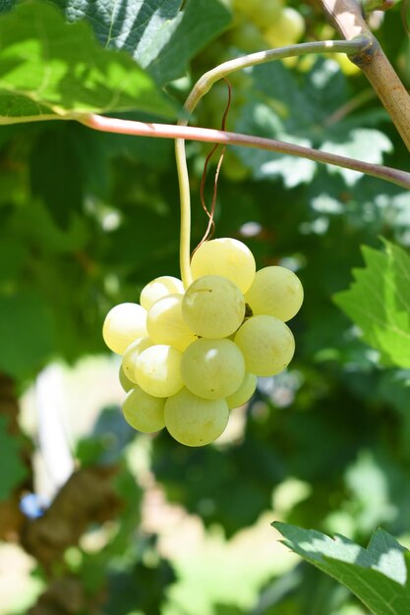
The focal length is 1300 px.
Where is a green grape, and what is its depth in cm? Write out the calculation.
Pixel: (195, 418)
Edge pixels: (164, 413), (226, 423)
Size in pixels = √((226 − 164)² + (423 − 413)²) = 63 px
True size ≈ 2.0 cm
Distance from the camera = focal length × true size ÷ size in pixels = 1300 × 2.0 ÷ 63 = 41.3 cm
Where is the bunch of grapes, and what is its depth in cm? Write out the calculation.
Pixel: (204, 342)
Edge pixels: (129, 422), (272, 267)
Size in pixels = √((272 − 129)² + (422 − 267)²) = 211 px
True size ≈ 6.7 cm
Distance from the camera = focal length × true size ÷ size in pixels = 1300 × 6.7 ÷ 211 = 41.3 cm
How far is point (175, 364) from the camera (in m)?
0.411
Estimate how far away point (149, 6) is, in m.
0.433
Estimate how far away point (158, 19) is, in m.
0.431
